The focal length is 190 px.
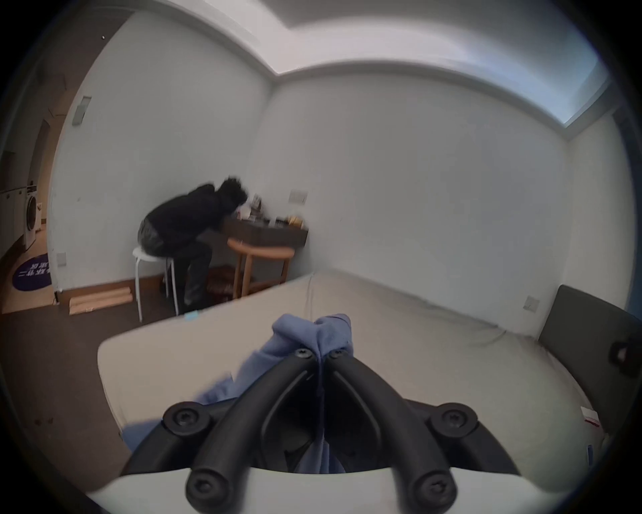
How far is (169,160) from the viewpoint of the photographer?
110.8 cm

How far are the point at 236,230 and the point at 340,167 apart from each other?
933mm

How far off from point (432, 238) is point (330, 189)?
874mm

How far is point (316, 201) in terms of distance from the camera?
1540 mm

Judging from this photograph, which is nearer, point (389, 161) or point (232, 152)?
point (389, 161)

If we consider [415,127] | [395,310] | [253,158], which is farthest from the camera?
[253,158]

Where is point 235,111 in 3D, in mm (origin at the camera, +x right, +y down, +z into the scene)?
(-866, -1469, 1415)

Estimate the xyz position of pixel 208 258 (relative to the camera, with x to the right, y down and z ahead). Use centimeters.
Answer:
(-84.6, 0.3, 126.2)

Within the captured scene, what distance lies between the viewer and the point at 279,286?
936 mm

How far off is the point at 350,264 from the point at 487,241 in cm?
106.4

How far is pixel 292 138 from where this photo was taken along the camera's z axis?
5.176 feet

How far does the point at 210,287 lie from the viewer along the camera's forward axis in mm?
1529

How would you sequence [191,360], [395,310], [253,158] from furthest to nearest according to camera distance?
[253,158]
[395,310]
[191,360]

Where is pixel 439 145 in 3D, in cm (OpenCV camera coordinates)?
(87.4, -83.2, 107.3)

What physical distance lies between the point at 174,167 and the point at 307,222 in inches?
50.79

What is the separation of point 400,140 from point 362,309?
4.105ft

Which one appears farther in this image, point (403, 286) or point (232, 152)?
point (232, 152)

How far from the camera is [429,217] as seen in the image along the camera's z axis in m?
1.181

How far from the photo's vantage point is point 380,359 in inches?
21.56

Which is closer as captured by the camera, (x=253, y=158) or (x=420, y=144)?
(x=420, y=144)

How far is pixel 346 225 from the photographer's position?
145.1 cm

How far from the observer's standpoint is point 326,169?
4.828 feet

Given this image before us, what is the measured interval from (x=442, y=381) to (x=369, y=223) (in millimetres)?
1135
